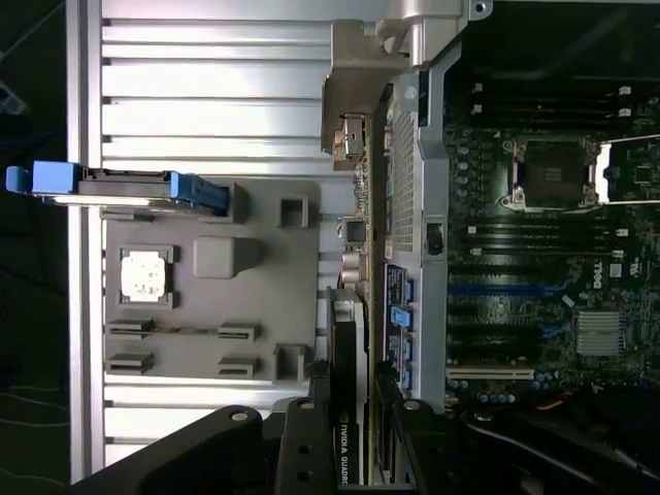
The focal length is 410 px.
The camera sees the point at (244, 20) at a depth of 16 inches.
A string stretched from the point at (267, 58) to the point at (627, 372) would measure 19 inches.
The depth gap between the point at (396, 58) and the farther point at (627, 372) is 11 inches.
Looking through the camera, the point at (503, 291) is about 16 inches away.
